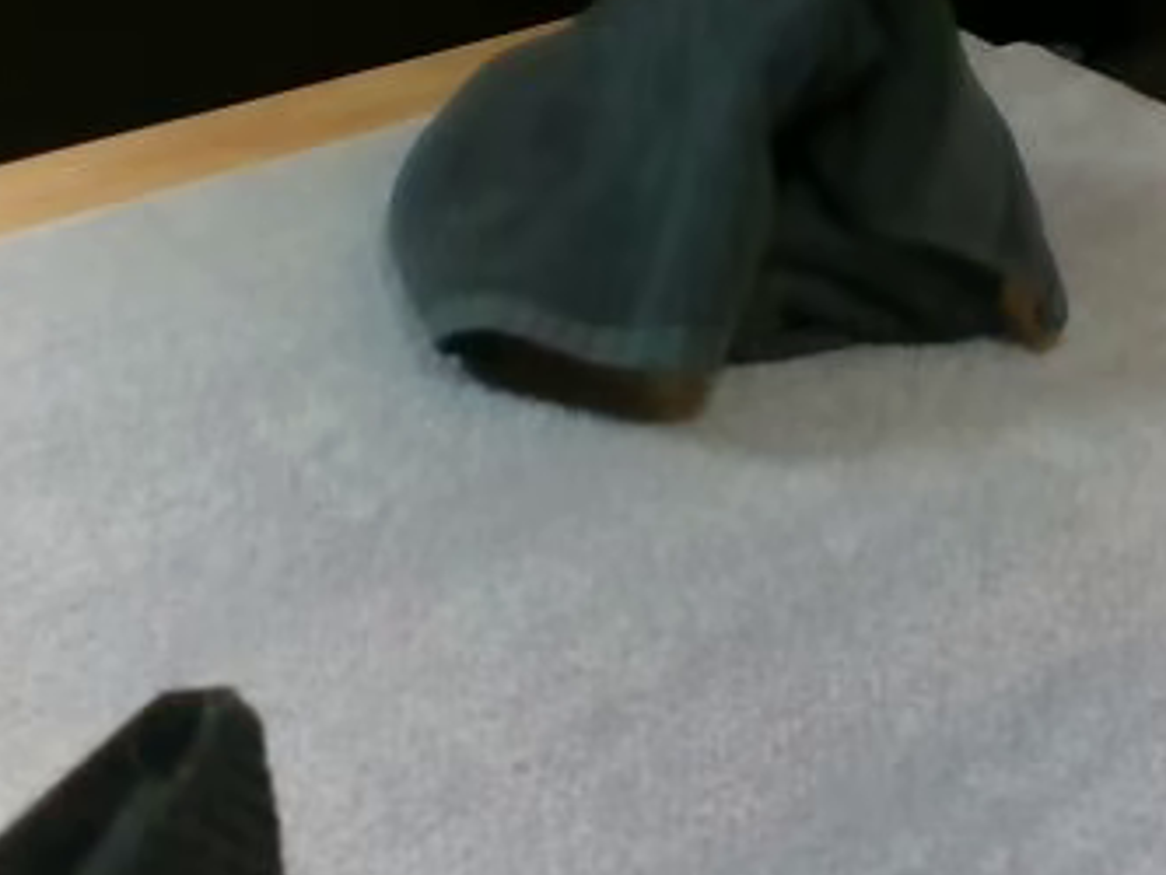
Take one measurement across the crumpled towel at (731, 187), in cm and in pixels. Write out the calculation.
True size: about 21.0 cm
Opposite edges: (399, 290), (995, 107)
Size in pixels = sqrt((995 - 399)^2 + (290 - 107)^2) = 623 px
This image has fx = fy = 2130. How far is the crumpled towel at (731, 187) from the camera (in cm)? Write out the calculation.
Depth = focal length * true size / size in pixels = 2130 * 21.0 / 623 = 71.8 cm
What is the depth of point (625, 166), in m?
0.695
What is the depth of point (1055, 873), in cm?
49.4
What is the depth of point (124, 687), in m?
0.545
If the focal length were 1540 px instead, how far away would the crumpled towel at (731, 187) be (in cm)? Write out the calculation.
Depth = focal length * true size / size in pixels = 1540 * 21.0 / 623 = 51.9 cm
